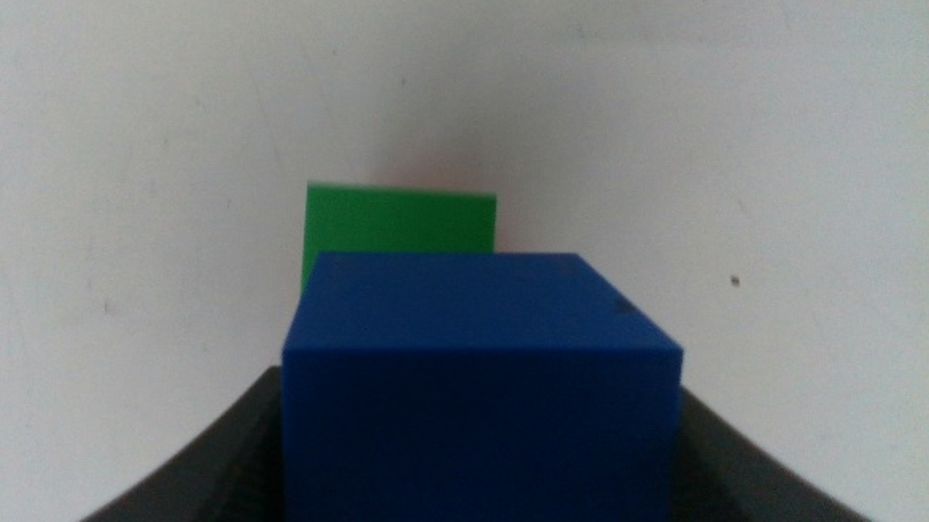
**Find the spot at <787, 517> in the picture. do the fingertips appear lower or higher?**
higher

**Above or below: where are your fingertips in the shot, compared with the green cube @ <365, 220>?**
below

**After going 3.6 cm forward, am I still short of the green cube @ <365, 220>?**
yes

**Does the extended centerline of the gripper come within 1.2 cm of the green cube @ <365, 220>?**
no

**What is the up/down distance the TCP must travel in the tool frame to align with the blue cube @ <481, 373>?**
up: 2.1 cm

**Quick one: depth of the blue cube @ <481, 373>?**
about 9.7 cm

